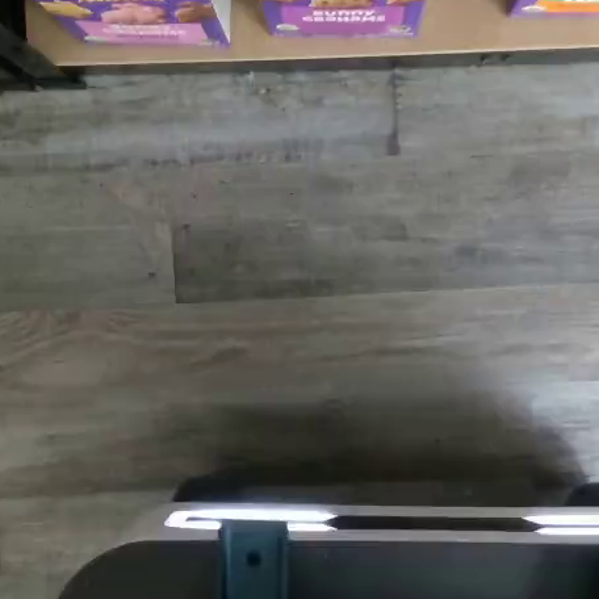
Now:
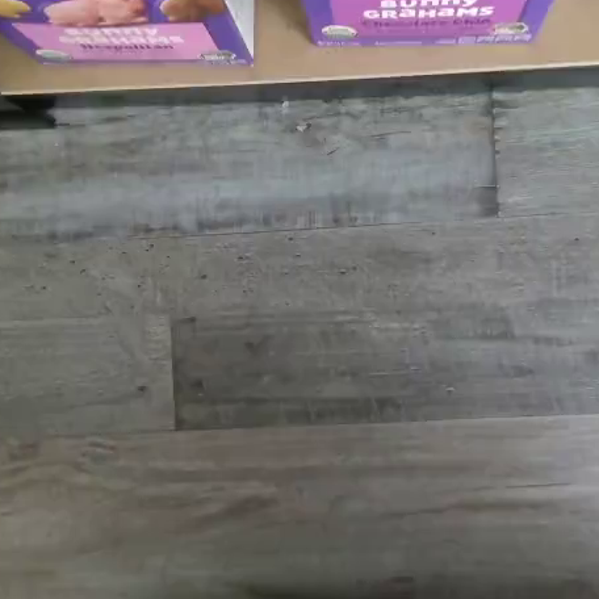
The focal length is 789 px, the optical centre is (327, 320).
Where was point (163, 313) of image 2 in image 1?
[166, 221]
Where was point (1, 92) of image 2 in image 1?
[56, 64]
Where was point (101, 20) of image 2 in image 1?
[135, 20]
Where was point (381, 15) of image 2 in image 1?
[314, 19]
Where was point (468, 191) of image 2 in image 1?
[377, 137]
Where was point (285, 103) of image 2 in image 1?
[251, 74]
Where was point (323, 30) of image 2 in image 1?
[277, 27]
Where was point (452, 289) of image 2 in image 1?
[367, 205]
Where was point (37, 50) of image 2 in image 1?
[85, 36]
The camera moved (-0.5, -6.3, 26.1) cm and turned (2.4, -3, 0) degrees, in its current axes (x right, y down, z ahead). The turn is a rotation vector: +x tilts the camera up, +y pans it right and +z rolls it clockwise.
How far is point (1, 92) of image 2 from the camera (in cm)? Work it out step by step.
In image 1: (56, 64)
Lens distortion: small
Corrected for the turn = (56, 64) rotated by (-2.4, 3, 0) degrees = (104, 104)
Disparity in x = 104 − 1 = 103 px
Pixels from centre = 104 − 327 = -223 px
Depth = (focal length × move right − pixels from centre × move ahead) / disparity = (789 × (-0.5) − (-223) × 26.1) / 103 = (-394.5 − (-5820.3)) / 103 = 5425.8 / 103 = 52.7 cm
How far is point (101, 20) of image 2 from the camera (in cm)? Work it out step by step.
In image 1: (135, 20)
Lens distortion: small
Corrected for the turn = (135, 20) rotated by (-2.4, 3, 0) degrees = (181, 60)
Disparity in x = 181 − 101 = 80 px
Pixels from centre = 181 − 327 = -146 px
Depth = (focal length × move right − pixels from centre × move ahead) / disparity = (789 × (-0.5) − (-146) × 26.1) / 80 = (-394.5 − (-3810.6)) / 80 = 3416.1 / 80 = 42.7 cm
